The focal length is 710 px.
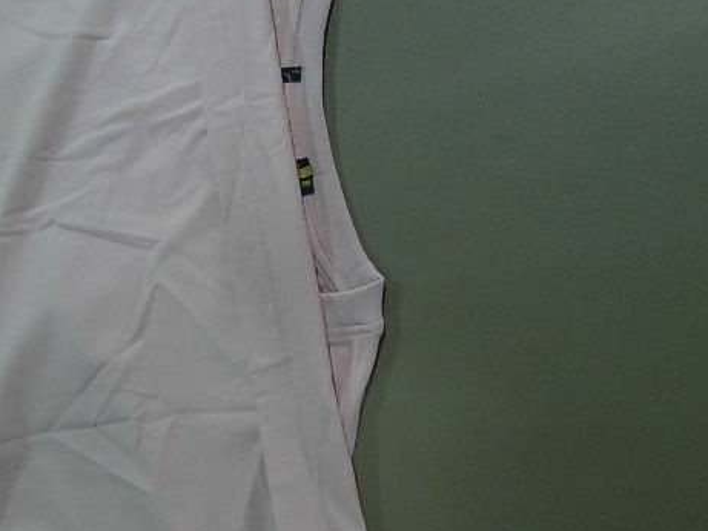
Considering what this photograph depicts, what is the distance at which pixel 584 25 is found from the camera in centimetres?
29.4

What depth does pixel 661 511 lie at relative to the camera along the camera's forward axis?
0.908 feet

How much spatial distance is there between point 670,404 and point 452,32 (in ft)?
0.588

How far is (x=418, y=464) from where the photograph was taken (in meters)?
0.312

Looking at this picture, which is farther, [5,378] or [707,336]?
[5,378]

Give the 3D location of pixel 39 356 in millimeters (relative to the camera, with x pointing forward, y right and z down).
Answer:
(388, -173, 50)

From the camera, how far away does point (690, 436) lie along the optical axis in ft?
0.899

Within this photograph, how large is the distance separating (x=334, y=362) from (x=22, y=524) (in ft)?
0.686

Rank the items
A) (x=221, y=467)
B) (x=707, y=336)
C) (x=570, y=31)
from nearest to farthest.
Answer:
1. (x=707, y=336)
2. (x=570, y=31)
3. (x=221, y=467)

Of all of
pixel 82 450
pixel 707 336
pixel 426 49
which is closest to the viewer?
pixel 707 336

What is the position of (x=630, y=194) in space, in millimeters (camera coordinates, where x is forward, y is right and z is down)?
(285, 110, -28)

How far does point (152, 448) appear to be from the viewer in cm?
36.0

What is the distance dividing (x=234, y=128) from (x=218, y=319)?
9.4 cm

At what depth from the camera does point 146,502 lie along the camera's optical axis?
36.0 cm

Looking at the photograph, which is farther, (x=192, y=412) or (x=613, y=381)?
(x=192, y=412)

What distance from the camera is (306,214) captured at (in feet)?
1.094

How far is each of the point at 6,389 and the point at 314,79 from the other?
0.799 ft

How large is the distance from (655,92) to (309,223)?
0.512 feet

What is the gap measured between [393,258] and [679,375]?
12.5 centimetres

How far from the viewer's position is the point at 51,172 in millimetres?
388

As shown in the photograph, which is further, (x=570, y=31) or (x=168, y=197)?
(x=168, y=197)

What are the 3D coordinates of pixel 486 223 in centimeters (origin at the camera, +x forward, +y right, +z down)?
(30.5, 5.6, -1.8)

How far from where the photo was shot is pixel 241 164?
1.117 ft
